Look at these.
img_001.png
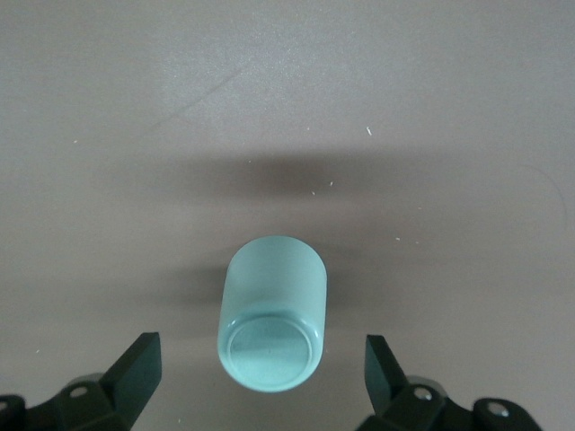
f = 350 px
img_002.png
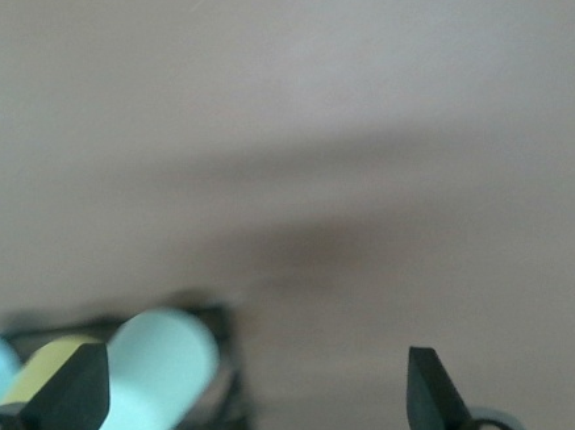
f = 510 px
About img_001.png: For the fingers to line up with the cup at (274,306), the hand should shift 3 millimeters to the right.
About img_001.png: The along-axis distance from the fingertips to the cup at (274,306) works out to 13 millimeters.
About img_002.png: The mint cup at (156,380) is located 184 millimeters from the end effector's fingertips.
